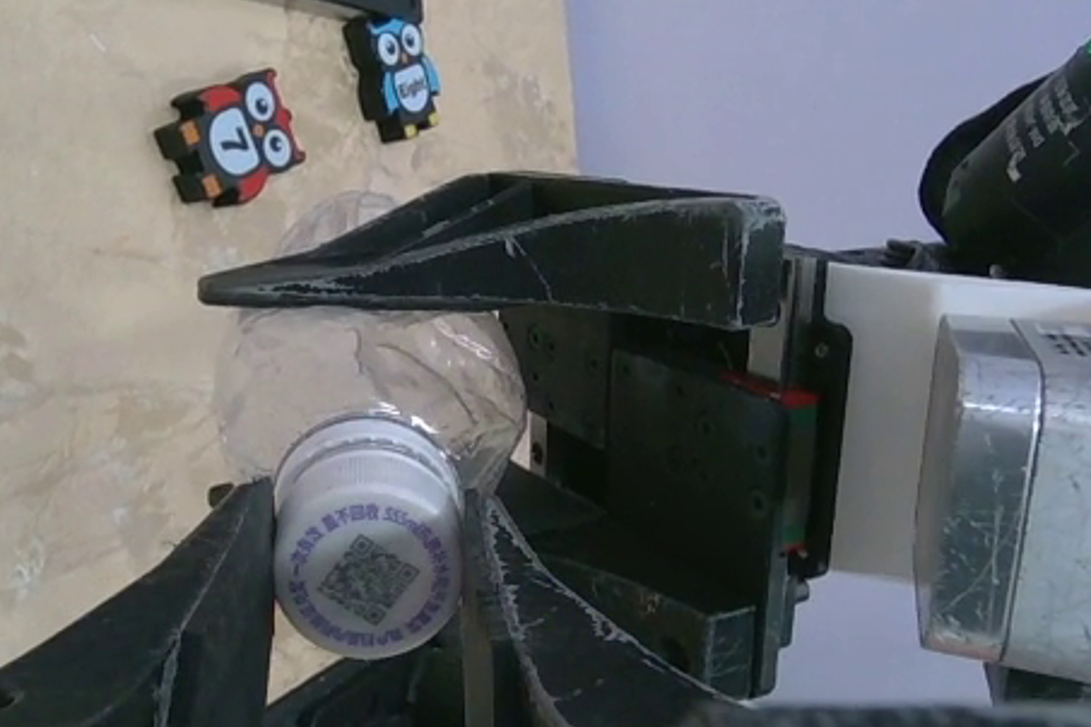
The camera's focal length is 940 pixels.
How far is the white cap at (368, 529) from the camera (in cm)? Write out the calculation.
True span ≈ 3.7 cm
Opposite edges: (368, 417), (368, 658)
Span in pixels = 658 - 417 = 241 px
Distance = focal length * true span / span in pixels = 940 * 3.7 / 241 = 14.4 cm
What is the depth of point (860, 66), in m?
0.627
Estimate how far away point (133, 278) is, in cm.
41.1
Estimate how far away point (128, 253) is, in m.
0.409
